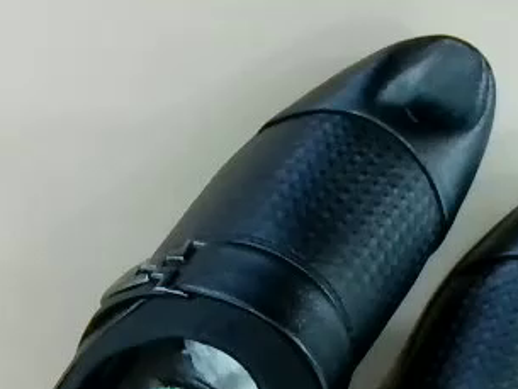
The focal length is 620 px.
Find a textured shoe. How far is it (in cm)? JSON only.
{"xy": [253, 313], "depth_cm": 17.2}
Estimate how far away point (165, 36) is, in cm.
26.4
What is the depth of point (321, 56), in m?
0.27
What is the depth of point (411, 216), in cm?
22.0
